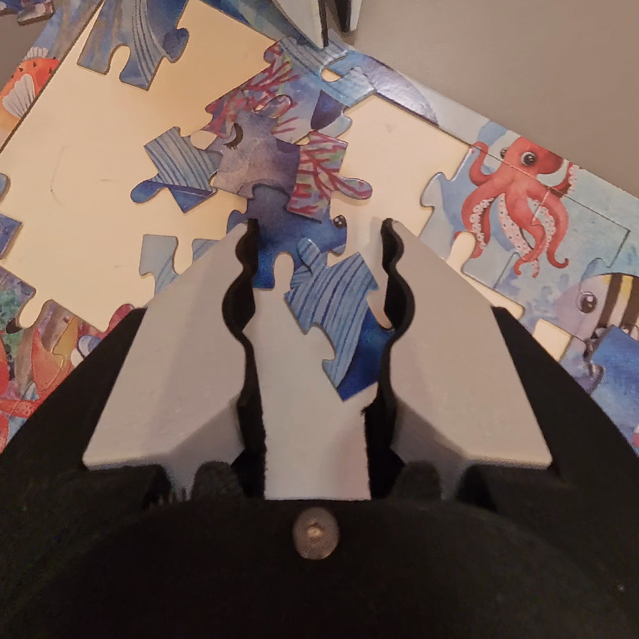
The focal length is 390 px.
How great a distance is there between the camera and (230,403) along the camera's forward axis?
0.073 m

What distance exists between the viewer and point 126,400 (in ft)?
0.241

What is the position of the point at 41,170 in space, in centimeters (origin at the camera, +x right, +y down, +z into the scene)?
(-11.8, -6.4, 15.8)

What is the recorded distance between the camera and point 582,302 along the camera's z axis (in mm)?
152

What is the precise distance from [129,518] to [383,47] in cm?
17.6

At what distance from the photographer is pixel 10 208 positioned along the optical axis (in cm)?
15.9

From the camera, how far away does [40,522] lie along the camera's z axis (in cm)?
5.9

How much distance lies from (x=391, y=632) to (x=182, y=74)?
0.186 m

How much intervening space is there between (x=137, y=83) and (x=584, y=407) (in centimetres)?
18.9

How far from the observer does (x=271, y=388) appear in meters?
0.159

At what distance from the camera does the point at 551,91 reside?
148mm

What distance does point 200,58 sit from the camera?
153mm

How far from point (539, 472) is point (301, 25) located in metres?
0.158

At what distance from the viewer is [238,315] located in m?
0.102

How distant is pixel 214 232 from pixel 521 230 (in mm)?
123

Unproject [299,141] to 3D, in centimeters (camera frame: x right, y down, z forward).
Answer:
(-0.9, -7.5, 15.3)

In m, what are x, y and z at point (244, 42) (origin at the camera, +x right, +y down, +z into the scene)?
(-0.033, -0.119, 0.152)

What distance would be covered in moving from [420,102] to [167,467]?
0.156m
